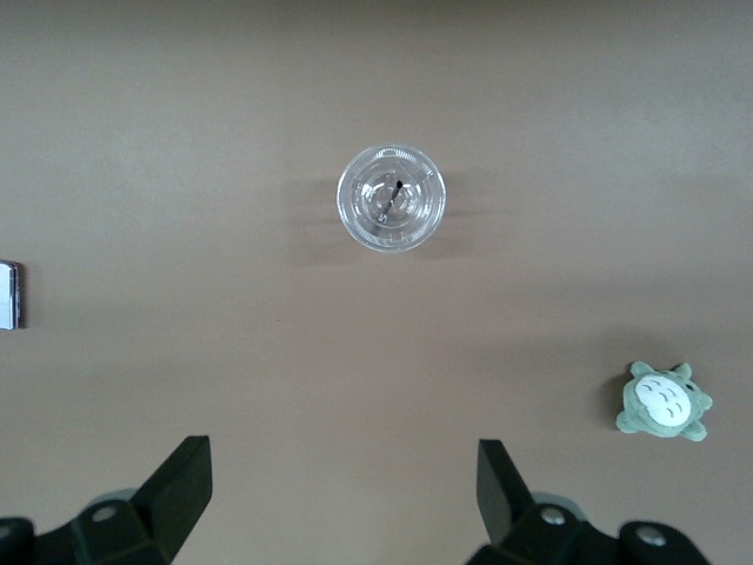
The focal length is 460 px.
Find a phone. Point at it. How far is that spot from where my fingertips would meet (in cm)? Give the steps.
Where the fingertips would meet: pixel (349, 450), depth: about 16.4 cm
Phone: pixel (7, 296), depth: about 56.6 cm
Forward = object depth - fingertip depth = 56.6 - 16.4 = 40.2 cm
Right of the fingertips: about -45.6 cm
Down from the fingertips: about -4.5 cm
Total distance = sqrt(forward^2 + right^2 + down^2) = sqrt(40.2^2 + (-45.6)^2 + (-4.5)^2) = 61.0 cm
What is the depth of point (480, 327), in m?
0.582
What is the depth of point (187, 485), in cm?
13.1
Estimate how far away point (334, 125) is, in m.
0.544
